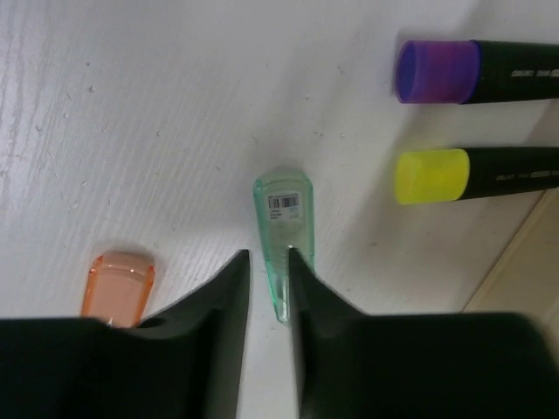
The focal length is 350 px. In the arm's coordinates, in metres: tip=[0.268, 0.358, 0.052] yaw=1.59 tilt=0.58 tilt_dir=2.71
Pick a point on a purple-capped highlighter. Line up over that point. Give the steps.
Purple-capped highlighter: at (438, 72)
Spot straight below the gripper: (261, 241)
Error right in the picture ≈ 0.077 m
Error up in the picture ≈ 0.074 m
Picture right, in the arm's axes = (cos(yaw), sin(yaw)) = (cos(1.59), sin(1.59)) = (-0.019, 1.000)
Picture up, in the arm's axes = (-sin(yaw), cos(yaw)) = (-1.000, -0.019)
Move = error right × picture right + error up × picture up = 0.077 × (-0.019, 1.000) + 0.074 × (-1.000, -0.019) = (-0.075, 0.076) m
New position = tip + move = (0.268, 0.358) + (-0.075, 0.076) = (0.193, 0.434) m
Distance to move = √((-0.075)² + 0.076²) = 0.107 m
Lined up before moving (within 0.02 m)? 0.107 ≥ 0.02, so no
